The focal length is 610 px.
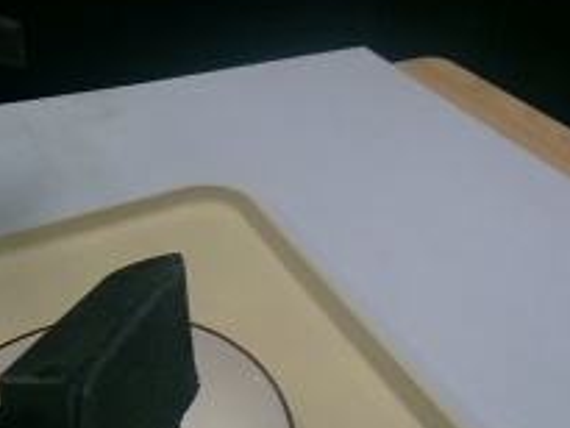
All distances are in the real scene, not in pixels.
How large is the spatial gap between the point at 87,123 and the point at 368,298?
0.866 ft

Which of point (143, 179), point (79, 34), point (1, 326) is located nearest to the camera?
point (1, 326)

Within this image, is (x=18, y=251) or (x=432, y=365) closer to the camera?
(x=432, y=365)

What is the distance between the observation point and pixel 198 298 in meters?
0.32

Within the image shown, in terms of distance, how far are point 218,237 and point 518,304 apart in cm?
17.5

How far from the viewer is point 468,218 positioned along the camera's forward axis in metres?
0.38

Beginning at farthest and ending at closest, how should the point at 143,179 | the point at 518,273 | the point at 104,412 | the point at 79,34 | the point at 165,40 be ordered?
the point at 165,40 > the point at 79,34 > the point at 143,179 > the point at 518,273 > the point at 104,412

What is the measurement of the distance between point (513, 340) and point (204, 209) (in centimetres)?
19.8

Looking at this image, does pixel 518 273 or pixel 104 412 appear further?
pixel 518 273

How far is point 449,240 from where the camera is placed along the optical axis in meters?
0.36

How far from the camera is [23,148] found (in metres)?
0.44

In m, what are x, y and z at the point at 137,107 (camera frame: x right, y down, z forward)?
(-0.113, -0.083, 0.494)

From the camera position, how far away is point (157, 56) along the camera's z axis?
0.78m

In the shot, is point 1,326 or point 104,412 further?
point 1,326

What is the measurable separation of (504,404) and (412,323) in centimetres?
6.3

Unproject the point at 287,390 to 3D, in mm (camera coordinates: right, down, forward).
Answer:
(2, 79, 269)

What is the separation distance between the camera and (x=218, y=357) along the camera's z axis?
20.9 cm

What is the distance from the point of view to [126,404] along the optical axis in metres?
0.07

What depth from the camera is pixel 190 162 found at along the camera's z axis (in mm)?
430

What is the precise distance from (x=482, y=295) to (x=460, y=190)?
0.11m

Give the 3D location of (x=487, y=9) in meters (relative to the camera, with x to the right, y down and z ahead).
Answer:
(0.448, -0.451, 1.311)

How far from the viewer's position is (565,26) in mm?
1454

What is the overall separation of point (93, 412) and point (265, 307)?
0.25 meters
